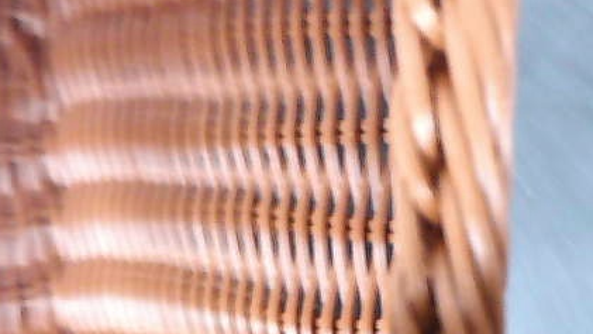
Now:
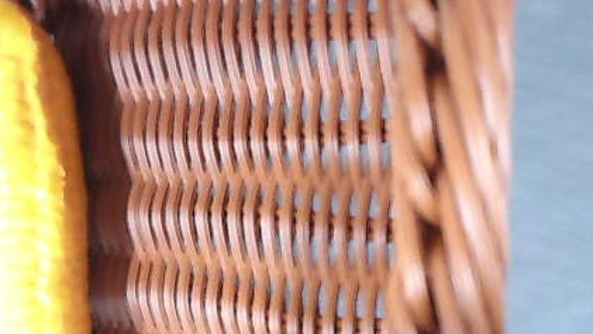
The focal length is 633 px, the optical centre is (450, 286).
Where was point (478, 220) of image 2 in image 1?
moved
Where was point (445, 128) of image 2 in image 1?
moved
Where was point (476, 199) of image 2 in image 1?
moved
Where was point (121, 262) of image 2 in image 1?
out of view
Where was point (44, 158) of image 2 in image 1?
out of view
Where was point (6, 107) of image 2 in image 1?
out of view
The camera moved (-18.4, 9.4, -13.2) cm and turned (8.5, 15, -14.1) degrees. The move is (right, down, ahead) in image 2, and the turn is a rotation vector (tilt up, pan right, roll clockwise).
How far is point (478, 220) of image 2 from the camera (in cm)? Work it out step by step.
Match in image 1: it moved, so can't triangulate
Depth by eye: about 7.9 cm
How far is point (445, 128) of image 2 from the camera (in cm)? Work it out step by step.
Match in image 1: it moved, so can't triangulate
Depth by eye: about 7.9 cm
